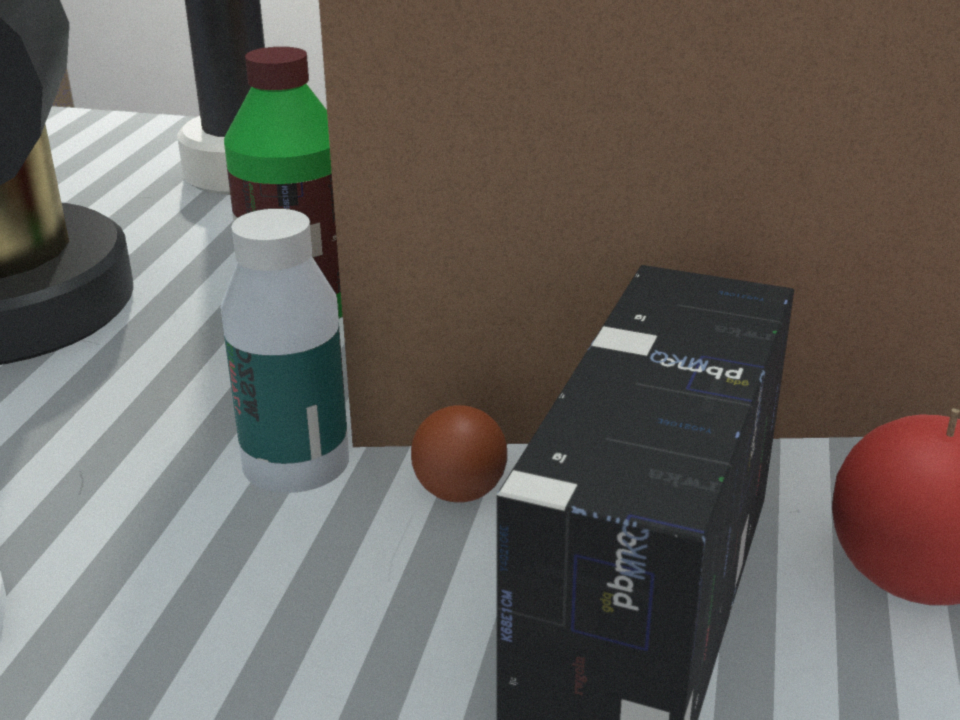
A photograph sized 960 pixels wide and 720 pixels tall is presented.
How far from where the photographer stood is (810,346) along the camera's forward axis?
1.646 feet

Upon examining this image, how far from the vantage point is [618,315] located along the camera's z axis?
41.7 cm

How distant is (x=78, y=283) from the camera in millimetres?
593

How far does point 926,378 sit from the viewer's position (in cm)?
51.1

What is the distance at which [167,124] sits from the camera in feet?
2.955

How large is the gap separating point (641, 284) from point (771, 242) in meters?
0.072

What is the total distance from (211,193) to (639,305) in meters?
0.437

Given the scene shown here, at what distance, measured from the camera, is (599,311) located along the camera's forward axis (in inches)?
19.31

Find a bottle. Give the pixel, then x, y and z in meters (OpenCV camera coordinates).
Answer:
[284,356], at (-0.077, -0.001, 0.460)

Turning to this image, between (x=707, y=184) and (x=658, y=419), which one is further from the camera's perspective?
(x=707, y=184)

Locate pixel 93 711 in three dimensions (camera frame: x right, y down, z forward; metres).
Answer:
(-0.128, 0.117, 0.390)

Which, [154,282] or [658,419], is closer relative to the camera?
[658,419]

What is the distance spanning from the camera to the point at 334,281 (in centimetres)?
61.4

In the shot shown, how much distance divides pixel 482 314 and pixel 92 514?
18.0 centimetres

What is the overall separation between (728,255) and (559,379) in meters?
0.089

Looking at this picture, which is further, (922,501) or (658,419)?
(922,501)

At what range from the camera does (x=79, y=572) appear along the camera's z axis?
451 millimetres

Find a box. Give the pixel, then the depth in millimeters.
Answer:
(640, 504), 322 millimeters

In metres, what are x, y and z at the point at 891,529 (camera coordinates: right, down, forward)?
(0.141, 0.058, 0.403)
